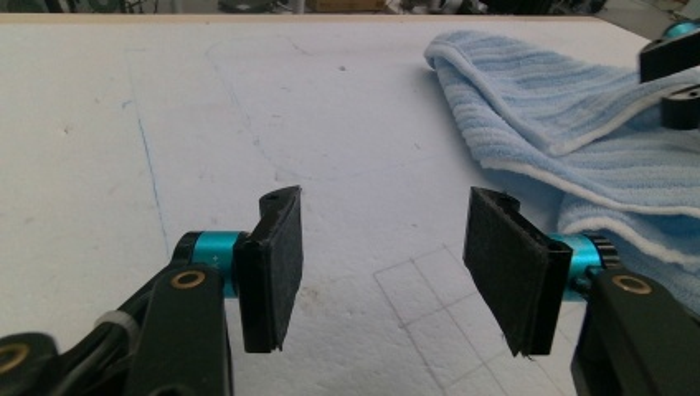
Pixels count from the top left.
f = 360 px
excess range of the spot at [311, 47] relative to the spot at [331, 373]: 7.0 inches
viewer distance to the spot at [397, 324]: 5.3 inches
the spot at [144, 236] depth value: 5.6 inches
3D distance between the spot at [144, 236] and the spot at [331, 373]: 3.6 inches
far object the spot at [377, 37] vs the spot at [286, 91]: the spot at [377, 37]
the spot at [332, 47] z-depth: 11.9 inches
